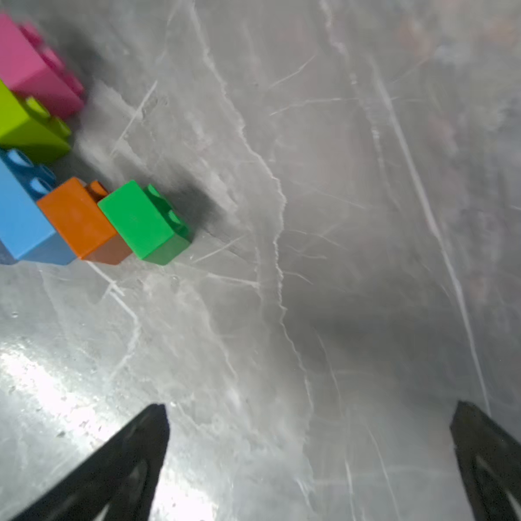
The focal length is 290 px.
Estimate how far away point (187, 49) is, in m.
0.18
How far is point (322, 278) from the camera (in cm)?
17.8
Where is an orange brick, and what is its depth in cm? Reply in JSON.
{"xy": [77, 220], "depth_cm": 13.2}
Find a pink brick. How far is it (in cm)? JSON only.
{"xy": [21, 59], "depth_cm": 13.6}
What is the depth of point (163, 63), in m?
0.18
